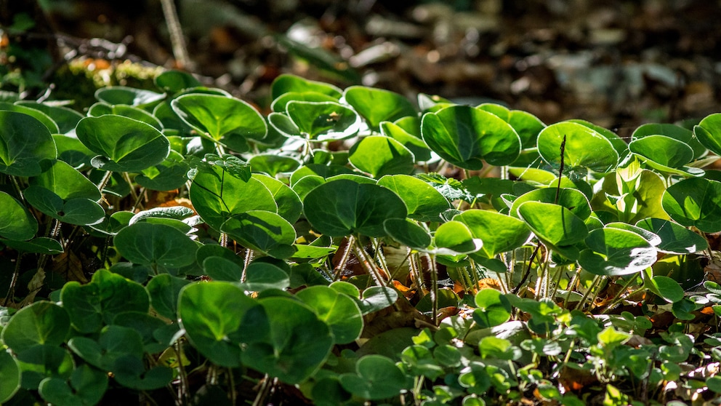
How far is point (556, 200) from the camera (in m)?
2.216
